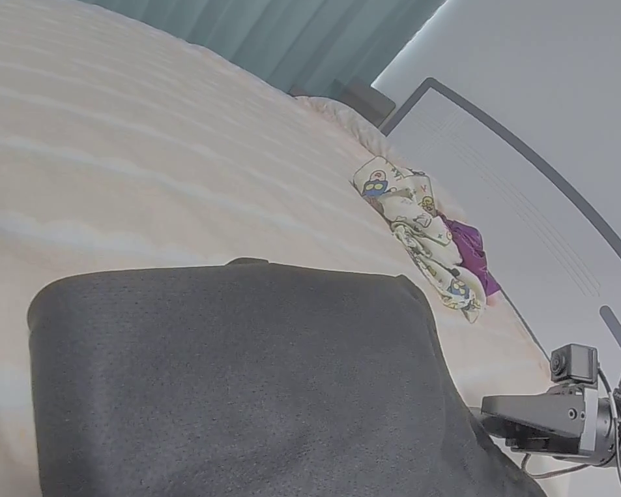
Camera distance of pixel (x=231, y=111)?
499 millimeters.
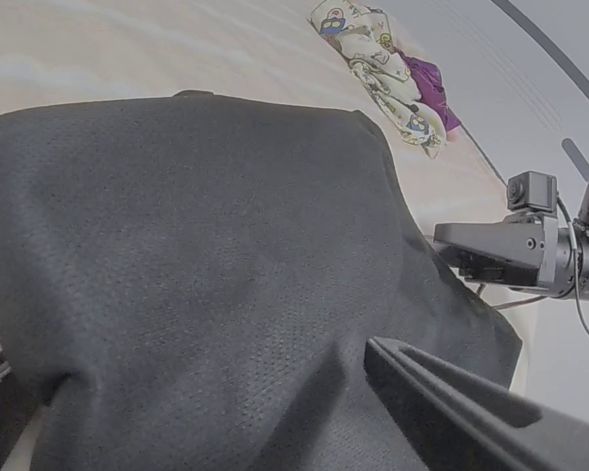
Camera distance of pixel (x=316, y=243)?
133 millimeters.
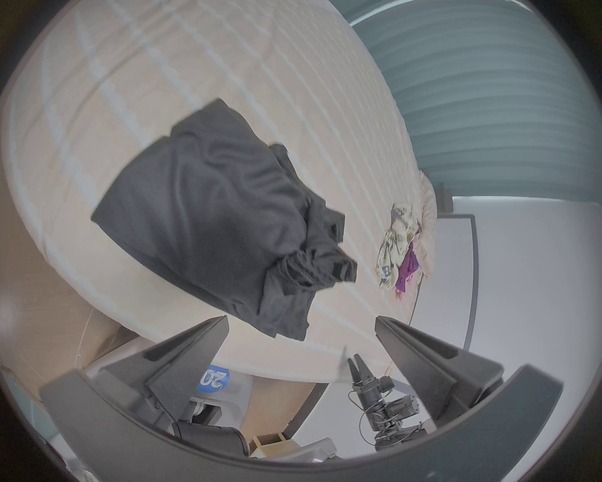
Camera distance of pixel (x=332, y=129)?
308 millimeters.
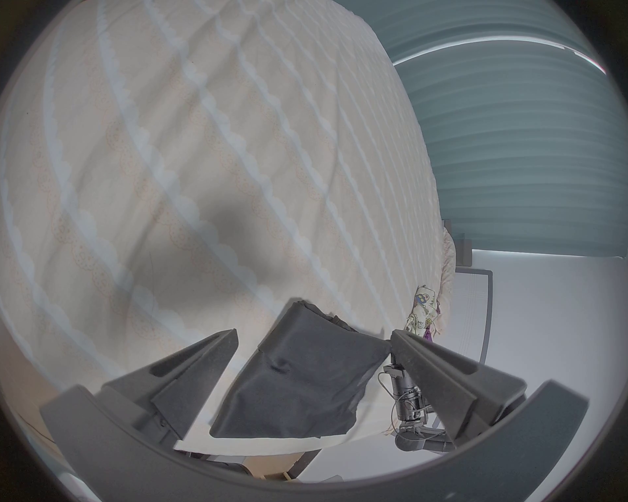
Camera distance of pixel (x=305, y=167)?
205 millimeters.
